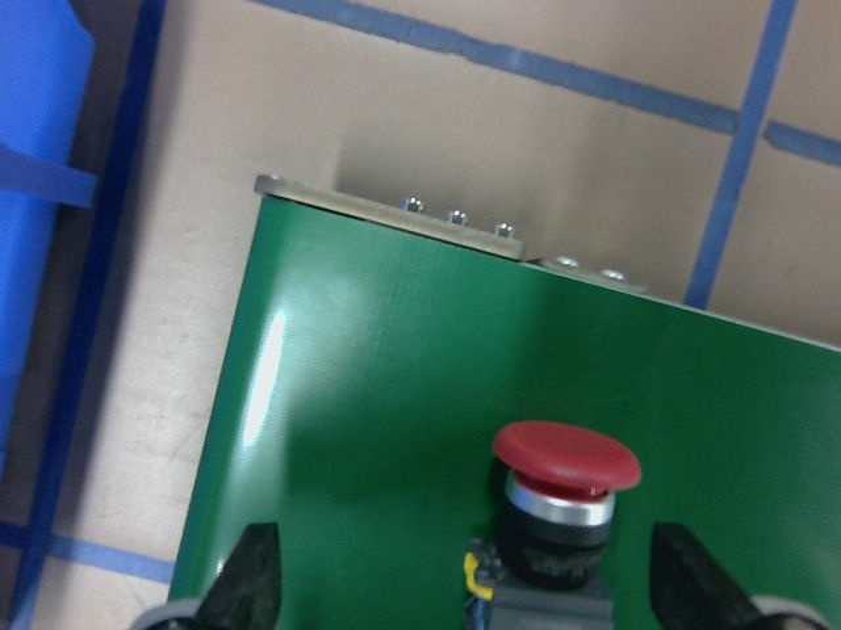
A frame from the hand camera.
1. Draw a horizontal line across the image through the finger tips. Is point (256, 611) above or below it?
Below
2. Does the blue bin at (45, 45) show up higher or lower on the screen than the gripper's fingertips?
Higher
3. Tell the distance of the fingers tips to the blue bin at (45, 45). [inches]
8.1 in
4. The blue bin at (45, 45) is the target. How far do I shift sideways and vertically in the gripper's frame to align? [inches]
Left: 5.4 in, up: 5.6 in
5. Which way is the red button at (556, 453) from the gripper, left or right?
Right
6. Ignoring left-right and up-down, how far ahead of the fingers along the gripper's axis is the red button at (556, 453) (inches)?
0.4 in
